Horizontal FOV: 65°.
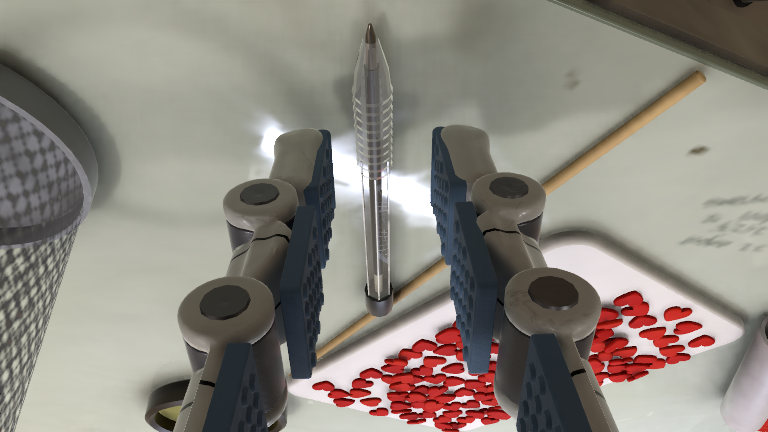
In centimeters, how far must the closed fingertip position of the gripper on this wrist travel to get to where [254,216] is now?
3.4

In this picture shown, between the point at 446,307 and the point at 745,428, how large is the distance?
225mm

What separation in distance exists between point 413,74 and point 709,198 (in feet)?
0.382

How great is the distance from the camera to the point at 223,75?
0.506 feet

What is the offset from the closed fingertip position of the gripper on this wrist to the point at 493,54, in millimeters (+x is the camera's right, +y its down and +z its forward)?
(27, -38, 12)

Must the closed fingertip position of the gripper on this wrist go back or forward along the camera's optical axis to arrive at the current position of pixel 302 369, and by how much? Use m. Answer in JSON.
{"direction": "back", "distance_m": 0.030}

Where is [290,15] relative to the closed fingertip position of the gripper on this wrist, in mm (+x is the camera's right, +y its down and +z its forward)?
(-22, -44, 0)

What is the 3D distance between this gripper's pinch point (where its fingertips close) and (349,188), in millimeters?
55

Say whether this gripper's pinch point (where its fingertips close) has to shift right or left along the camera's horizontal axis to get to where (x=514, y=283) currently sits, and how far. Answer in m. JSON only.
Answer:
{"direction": "right", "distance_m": 0.021}

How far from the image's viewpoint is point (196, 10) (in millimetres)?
139

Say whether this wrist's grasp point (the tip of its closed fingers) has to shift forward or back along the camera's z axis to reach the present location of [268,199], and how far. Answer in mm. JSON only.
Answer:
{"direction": "back", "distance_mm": 20}

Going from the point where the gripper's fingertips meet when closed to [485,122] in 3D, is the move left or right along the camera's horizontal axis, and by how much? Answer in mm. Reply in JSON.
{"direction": "right", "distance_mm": 29}

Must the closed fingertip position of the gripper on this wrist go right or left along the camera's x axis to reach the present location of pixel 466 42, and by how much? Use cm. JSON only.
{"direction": "right", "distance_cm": 2.0}

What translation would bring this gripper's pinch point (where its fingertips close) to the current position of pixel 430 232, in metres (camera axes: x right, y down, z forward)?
(0.016, 0.008, 0.076)

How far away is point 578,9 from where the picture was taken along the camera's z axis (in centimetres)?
14.2

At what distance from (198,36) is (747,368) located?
296mm

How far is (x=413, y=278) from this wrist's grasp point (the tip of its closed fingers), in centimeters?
10.7

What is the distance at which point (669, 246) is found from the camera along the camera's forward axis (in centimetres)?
22.9

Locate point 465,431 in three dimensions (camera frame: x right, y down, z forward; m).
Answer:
(0.056, 0.148, 0.418)

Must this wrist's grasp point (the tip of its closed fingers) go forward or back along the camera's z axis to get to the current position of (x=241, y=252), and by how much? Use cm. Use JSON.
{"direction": "back", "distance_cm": 2.3}
